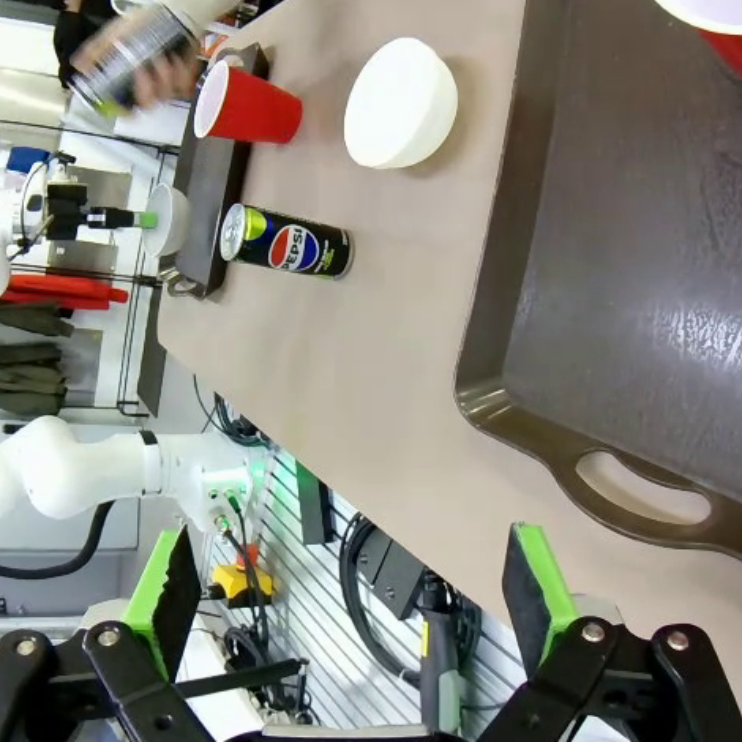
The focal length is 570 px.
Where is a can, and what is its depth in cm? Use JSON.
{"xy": [256, 236], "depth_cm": 47.5}
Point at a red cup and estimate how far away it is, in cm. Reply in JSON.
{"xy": [242, 106], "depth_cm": 59.1}
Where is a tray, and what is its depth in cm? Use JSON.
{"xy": [655, 319], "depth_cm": 27.6}
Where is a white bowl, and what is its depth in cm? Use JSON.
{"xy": [403, 98], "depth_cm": 39.8}
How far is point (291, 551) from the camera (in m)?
0.876
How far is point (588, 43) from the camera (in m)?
0.309
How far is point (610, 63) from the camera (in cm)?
29.5
